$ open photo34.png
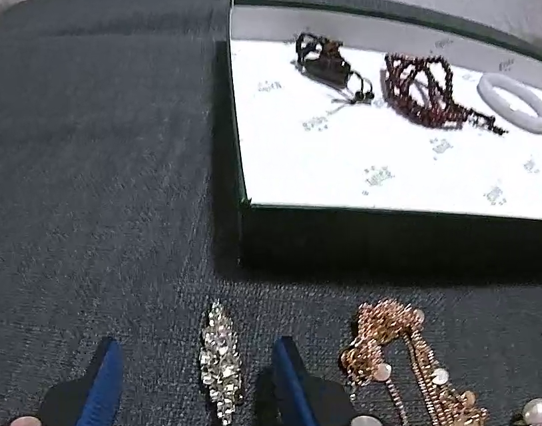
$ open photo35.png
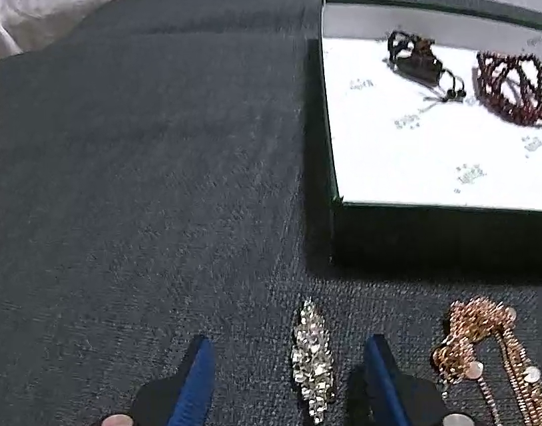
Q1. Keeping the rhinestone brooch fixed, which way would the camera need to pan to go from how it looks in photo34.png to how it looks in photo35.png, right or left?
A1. left

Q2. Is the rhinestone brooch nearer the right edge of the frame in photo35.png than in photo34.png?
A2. yes

